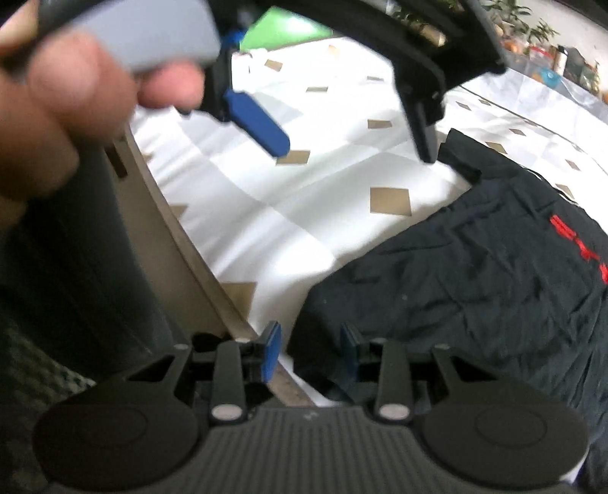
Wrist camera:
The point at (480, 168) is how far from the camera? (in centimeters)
31.5 centimeters
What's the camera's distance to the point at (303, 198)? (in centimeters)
30.1 centimeters
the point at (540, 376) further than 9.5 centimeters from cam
Yes
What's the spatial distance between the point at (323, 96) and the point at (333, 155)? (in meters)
0.224 meters
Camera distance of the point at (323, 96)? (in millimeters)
491 millimeters
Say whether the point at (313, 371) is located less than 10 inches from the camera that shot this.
Yes
